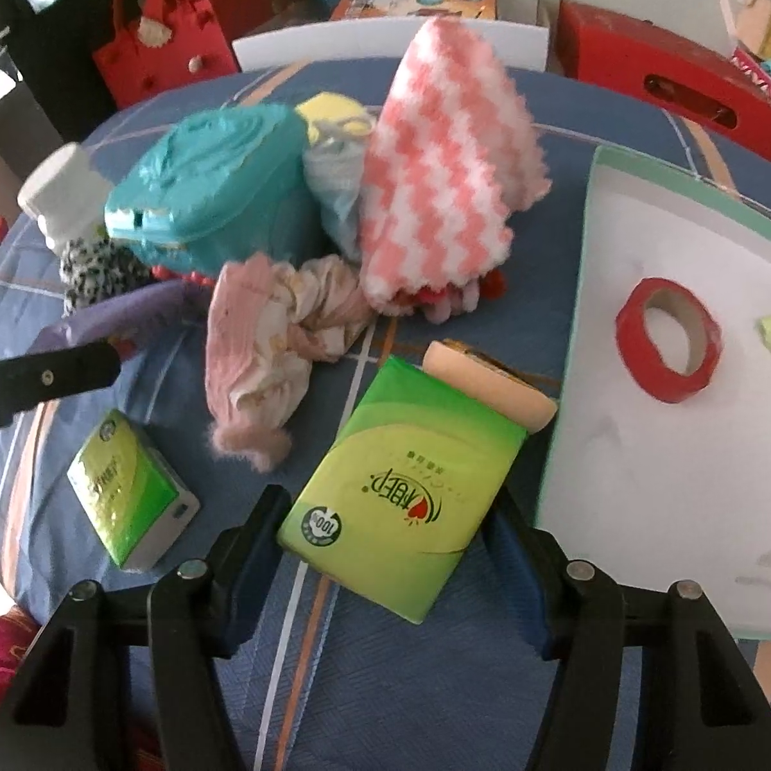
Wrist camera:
From the look of it, the green tissue pack is ten centimetres from the camera.
A grasp on the green tissue pack requires a jaw opening of about five centimetres.
The depth of the blue checked cloth is eleven centimetres.
Seen from the camera, the white tray lies at a depth of thirteen centimetres.
From the green tissue pack at column 407, row 489 to the white tray at column 696, row 450 it is thirteen centimetres.
